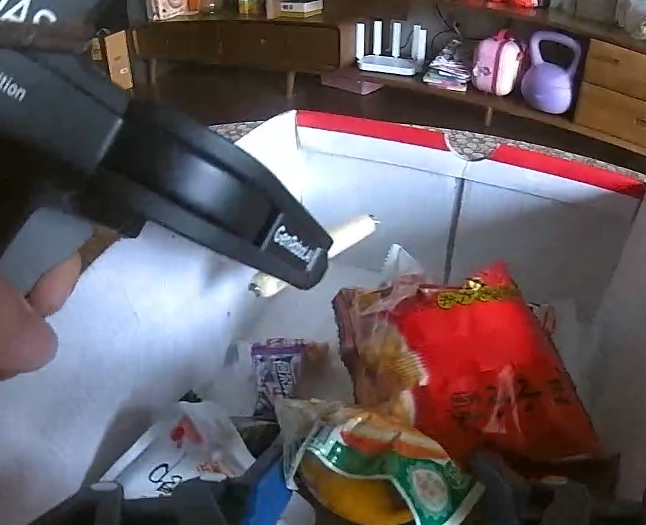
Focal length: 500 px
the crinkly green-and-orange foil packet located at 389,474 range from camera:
11 cm
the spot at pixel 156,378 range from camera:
22 cm
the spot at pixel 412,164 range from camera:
27 cm
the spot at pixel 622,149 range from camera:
139 cm
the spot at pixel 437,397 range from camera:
17 cm
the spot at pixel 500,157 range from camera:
25 cm
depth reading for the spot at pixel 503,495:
9 cm
